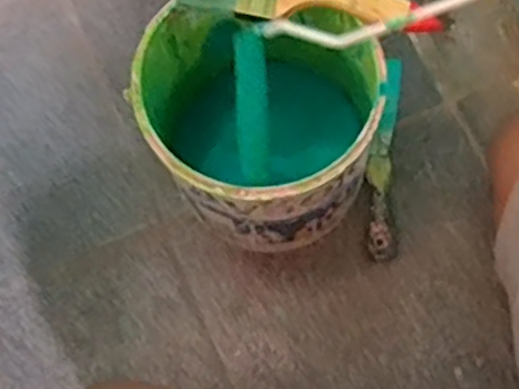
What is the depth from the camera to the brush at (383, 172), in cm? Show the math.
Edges: (387, 60), (380, 262)
True size across the line of sight ~ 19.5 cm
Size in pixels = sqrt((387 - 380)**2 + (262 - 60)**2) = 202 px
Focal length ~ 750 px
Distance = focal length * true size / size in pixels = 750 * 19.5 / 202 = 72.4 cm
